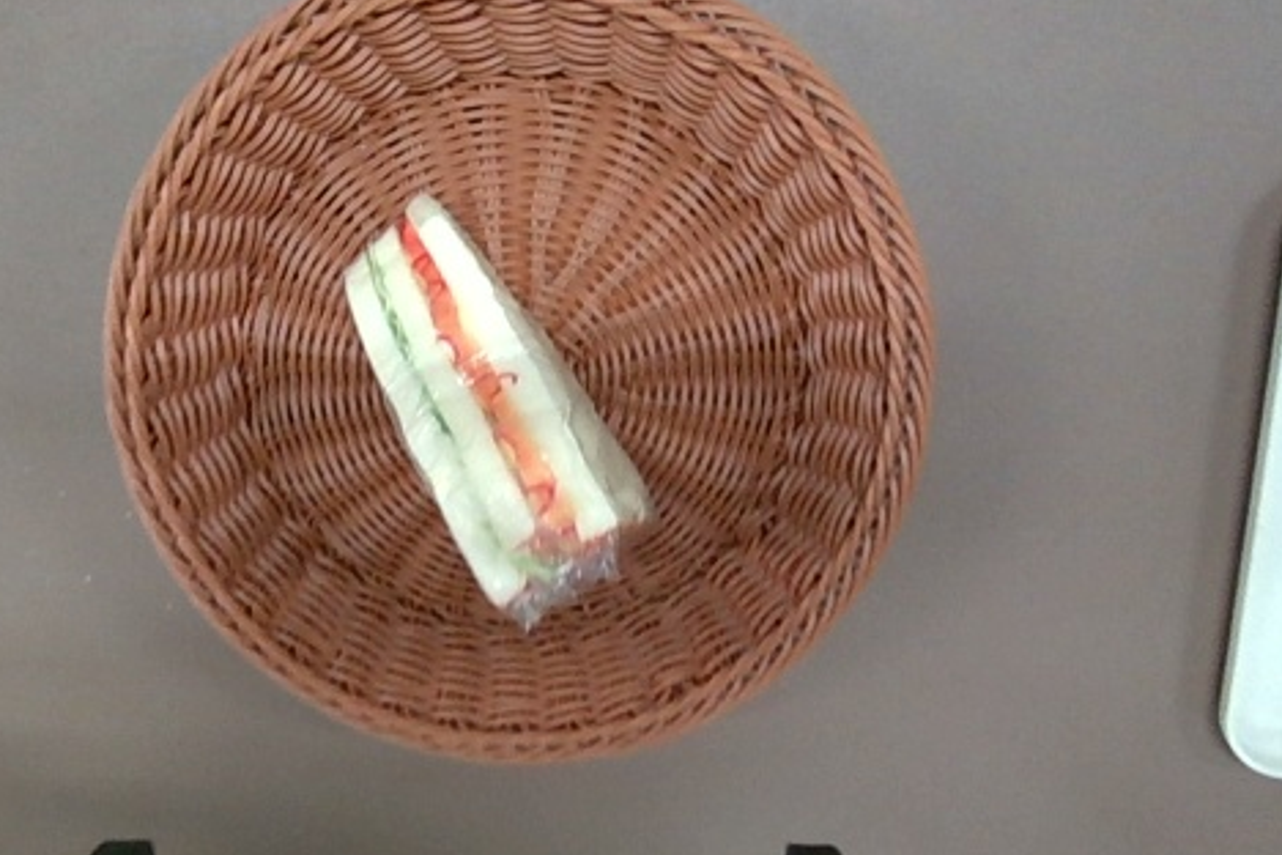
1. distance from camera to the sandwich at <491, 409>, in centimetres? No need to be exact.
The depth is 33 cm.
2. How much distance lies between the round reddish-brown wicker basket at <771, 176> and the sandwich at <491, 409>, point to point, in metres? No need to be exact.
Looks like 0.14 m.
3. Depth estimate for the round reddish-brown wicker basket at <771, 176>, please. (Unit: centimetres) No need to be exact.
38 cm.
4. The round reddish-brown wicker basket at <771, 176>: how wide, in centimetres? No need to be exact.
29 cm, roughly.
